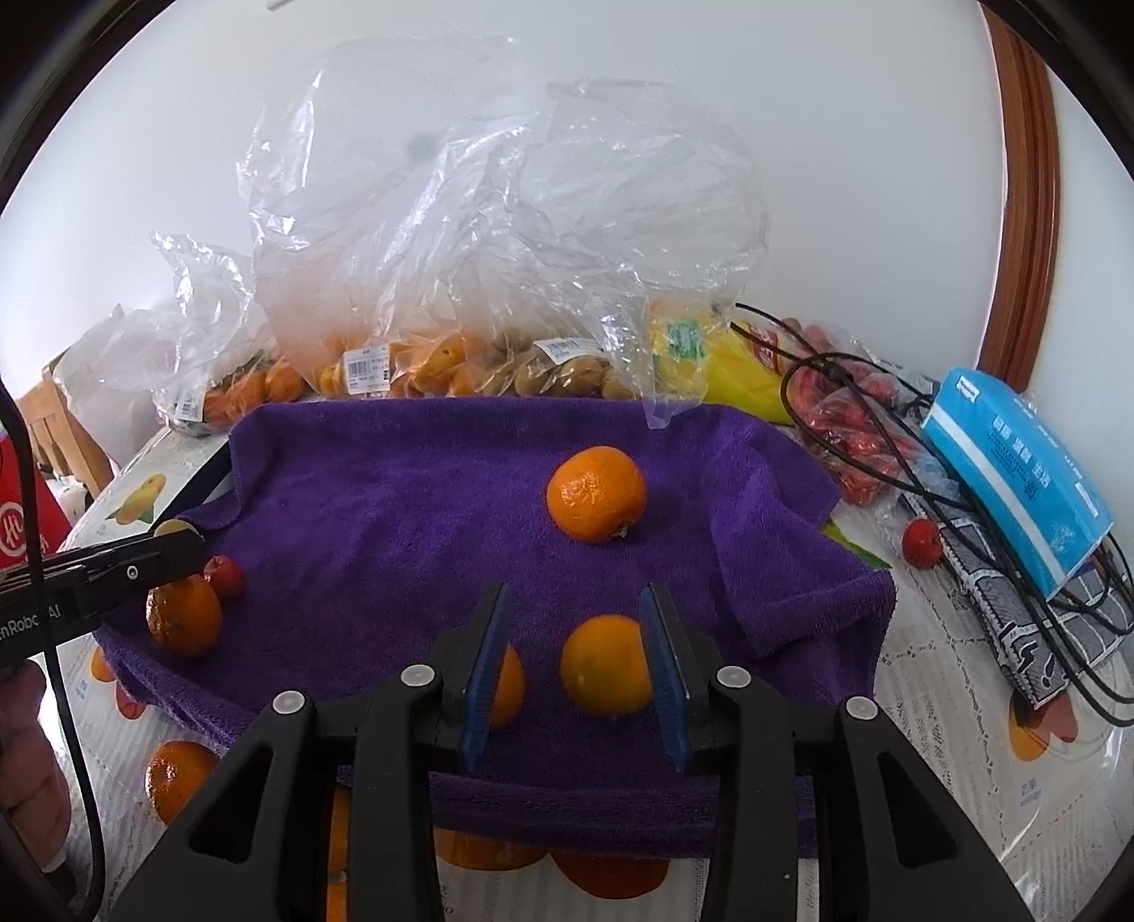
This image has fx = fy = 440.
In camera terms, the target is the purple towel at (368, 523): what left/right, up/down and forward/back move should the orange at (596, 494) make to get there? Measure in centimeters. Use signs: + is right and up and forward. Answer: [-11.7, -1.7, +2.8]
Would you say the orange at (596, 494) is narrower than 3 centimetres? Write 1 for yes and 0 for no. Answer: 0
